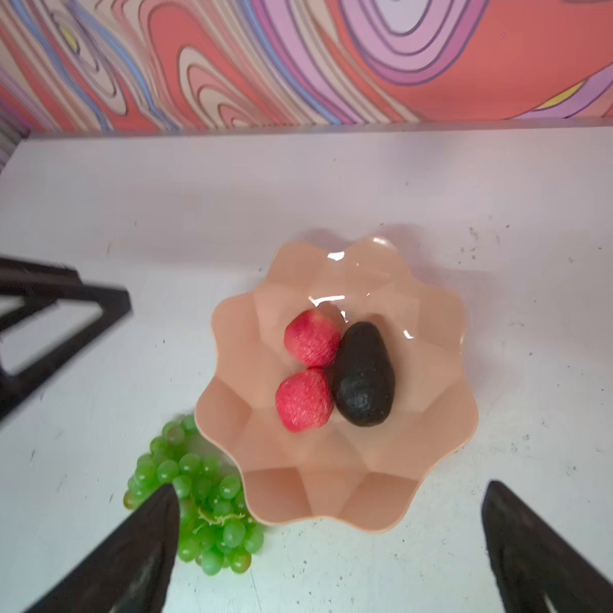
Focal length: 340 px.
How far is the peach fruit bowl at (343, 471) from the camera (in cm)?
30.7
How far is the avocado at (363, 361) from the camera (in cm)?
29.4
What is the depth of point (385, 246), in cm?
34.1
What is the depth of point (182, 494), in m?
0.29
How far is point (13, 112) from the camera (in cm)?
64.7
